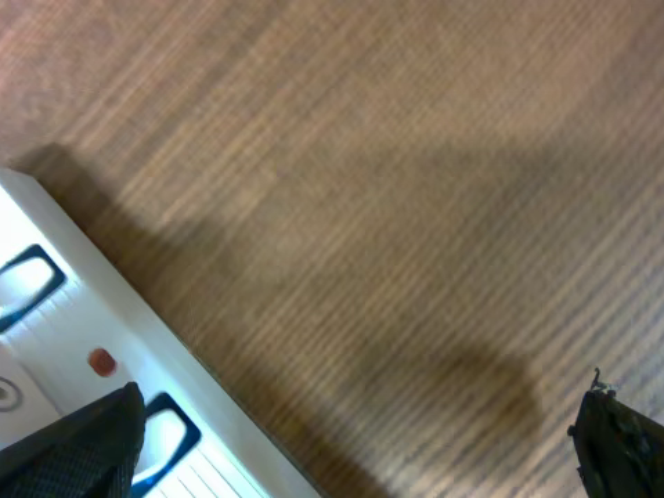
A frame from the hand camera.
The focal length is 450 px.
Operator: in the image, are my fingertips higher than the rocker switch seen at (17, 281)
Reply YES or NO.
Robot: NO.
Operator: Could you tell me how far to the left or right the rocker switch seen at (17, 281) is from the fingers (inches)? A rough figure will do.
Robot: Left: 3 inches.
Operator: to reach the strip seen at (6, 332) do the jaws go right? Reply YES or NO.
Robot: NO.
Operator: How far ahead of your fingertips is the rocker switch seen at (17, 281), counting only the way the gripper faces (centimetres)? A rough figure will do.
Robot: 3 centimetres.
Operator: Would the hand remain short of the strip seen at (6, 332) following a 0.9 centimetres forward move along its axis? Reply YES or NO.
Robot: YES.
